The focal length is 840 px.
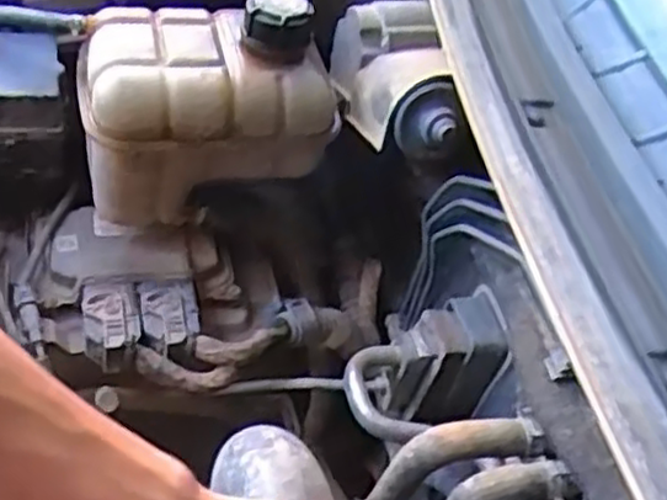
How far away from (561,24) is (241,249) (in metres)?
0.32

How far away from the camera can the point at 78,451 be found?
32.5 centimetres

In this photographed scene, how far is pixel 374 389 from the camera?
70.2 cm

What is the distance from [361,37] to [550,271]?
327mm

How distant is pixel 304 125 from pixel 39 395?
0.37 meters

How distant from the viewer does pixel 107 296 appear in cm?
65.4

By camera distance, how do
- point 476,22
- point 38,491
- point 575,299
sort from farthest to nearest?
1. point 476,22
2. point 575,299
3. point 38,491

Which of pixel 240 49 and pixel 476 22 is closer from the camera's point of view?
pixel 476 22

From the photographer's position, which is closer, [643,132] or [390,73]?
[643,132]

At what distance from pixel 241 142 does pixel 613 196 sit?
266mm

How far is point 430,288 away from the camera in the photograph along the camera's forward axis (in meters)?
0.74

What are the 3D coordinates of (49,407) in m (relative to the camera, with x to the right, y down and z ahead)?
(-0.111, 0.062, 0.320)

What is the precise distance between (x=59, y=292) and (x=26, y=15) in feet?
0.74

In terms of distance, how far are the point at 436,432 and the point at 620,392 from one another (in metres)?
0.20

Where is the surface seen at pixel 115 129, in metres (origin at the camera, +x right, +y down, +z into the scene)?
(-0.159, -0.088, 0.597)

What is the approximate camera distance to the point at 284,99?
0.64 metres

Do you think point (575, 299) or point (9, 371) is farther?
point (575, 299)

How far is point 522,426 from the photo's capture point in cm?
57.2

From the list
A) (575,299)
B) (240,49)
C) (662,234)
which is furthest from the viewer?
(240,49)

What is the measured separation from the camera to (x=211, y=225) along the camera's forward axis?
735mm

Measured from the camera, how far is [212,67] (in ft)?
2.04

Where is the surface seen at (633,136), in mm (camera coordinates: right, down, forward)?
(177, -69, 533)

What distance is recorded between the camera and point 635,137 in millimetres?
531
